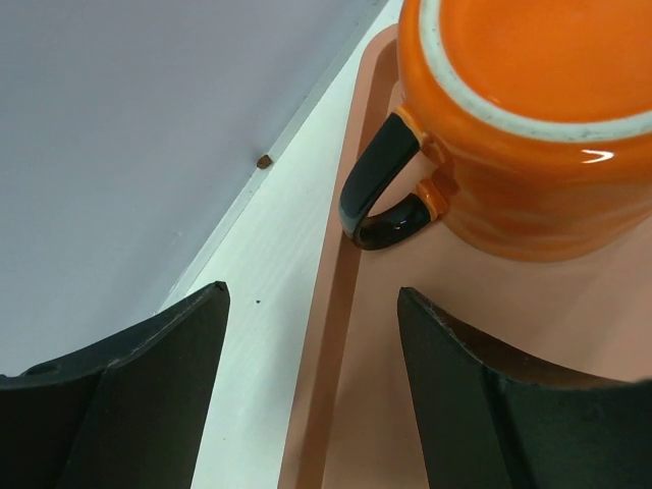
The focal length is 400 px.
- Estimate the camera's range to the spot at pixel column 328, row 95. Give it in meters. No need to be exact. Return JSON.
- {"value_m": 0.22}
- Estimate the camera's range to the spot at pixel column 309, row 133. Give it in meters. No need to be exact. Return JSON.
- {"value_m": 0.22}
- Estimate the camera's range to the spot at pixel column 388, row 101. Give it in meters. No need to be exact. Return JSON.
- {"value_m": 0.18}
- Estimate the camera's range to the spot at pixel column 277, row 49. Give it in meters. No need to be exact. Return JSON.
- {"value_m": 0.22}
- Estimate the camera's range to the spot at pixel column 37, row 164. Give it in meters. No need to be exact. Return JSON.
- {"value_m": 0.16}
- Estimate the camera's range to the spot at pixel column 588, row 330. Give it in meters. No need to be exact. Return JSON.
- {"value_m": 0.14}
